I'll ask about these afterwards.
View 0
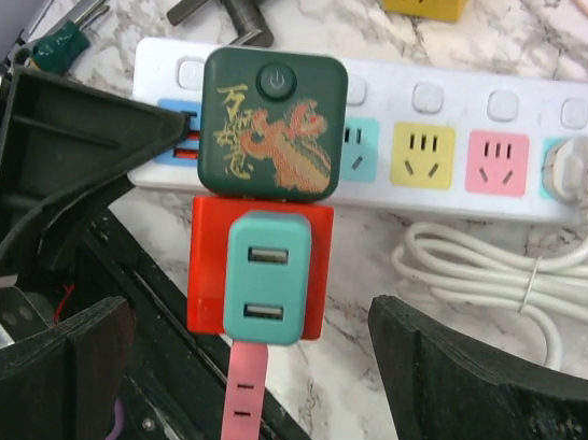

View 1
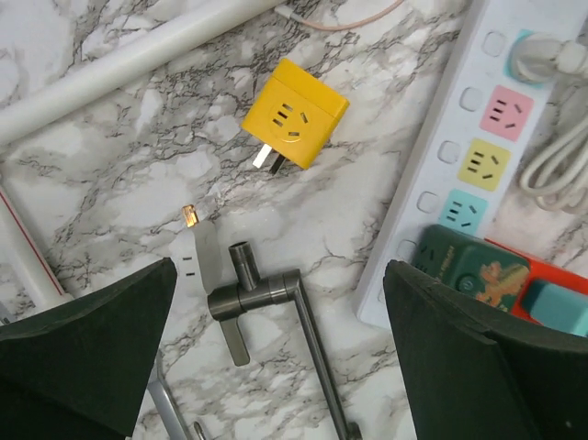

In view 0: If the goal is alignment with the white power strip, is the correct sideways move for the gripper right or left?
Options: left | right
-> right
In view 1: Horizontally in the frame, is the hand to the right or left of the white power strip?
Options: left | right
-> left
